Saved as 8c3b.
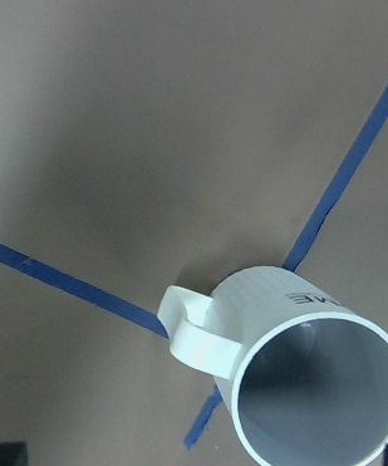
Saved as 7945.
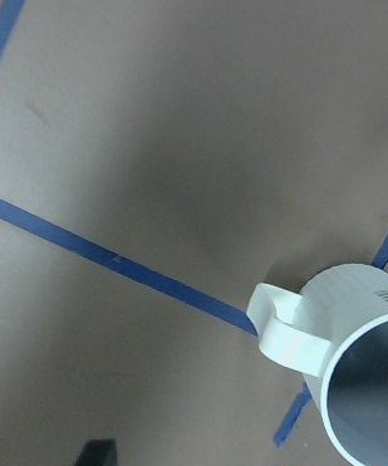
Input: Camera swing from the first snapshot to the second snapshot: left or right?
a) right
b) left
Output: b)
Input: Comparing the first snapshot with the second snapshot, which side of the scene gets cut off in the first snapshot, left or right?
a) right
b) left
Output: b)
